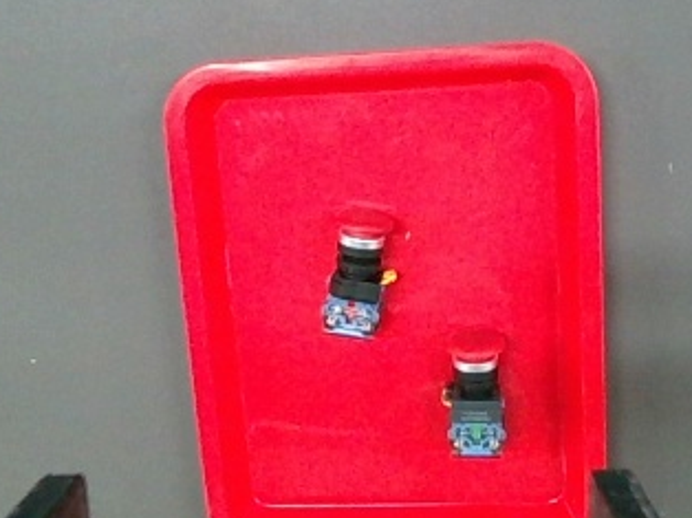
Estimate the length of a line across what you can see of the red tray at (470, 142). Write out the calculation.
True size ≈ 26.5 cm
Edges: (186, 309), (602, 298)
Size in pixels = sqrt((602 - 186)^2 + (309 - 298)^2) = 416 px
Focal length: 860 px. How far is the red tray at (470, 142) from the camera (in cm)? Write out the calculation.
Depth = focal length * true size / size in pixels = 860 * 26.5 / 416 = 54.8 cm
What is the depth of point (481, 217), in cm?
54.6
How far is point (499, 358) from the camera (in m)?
0.555
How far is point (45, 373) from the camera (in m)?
0.594
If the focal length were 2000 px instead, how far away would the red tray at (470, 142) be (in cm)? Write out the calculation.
Depth = focal length * true size / size in pixels = 2000 * 26.5 / 416 = 127.4 cm
